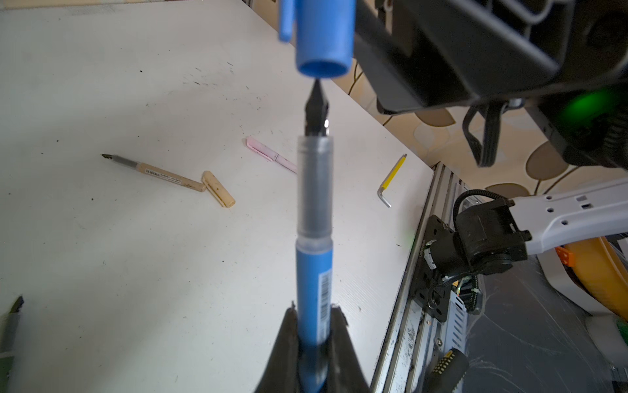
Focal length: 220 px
Q1. Please report the distance between the lens and the blue pen at (314, 272). Measure in inches. Format: JSON
A1. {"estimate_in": 2.5}

Q2. Answer this for the image: the white table at (136, 272) closer to the camera than the blue cap at (322, 37)? Format: JSON
A2. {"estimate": false}

Q3. Which of these is closer to the viewer: the tan pen at (159, 173) or the pink pen at (271, 157)? Format: JSON
A3. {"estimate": "tan pen"}

Q4. distance camera point (548, 318)
Measure in inches. Format: JSON
A4. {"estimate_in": 18.7}

Q5. Which has the lower depth value, point (334, 358) or point (409, 136)? Format: JSON
A5. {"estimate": "point (334, 358)"}

Q6. Point (136, 287) vs point (248, 181): is the first one farther from the camera? Format: JSON
A6. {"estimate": false}

